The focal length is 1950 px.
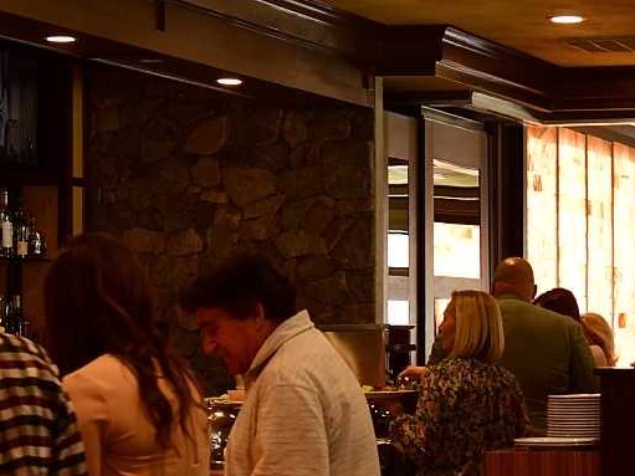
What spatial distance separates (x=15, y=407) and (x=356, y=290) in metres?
6.86

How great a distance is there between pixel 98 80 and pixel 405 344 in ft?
7.38

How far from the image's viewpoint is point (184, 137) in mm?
11058

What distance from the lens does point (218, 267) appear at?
14.5 ft

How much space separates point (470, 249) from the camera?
1210cm

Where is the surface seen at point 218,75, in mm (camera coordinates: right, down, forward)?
(-448, -753, 9270)

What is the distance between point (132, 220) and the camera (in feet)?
36.7

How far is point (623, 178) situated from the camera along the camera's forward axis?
14449 millimetres

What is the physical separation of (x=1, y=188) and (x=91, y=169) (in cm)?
93

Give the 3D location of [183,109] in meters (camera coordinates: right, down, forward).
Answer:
(-0.72, -0.70, 11.06)

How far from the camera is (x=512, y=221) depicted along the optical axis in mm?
12470

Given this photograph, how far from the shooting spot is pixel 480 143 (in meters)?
12.2

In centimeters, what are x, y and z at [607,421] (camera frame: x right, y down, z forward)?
(95, 61, 637)

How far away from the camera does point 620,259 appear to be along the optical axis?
47.6 ft

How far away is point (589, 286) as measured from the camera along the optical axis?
1388 centimetres
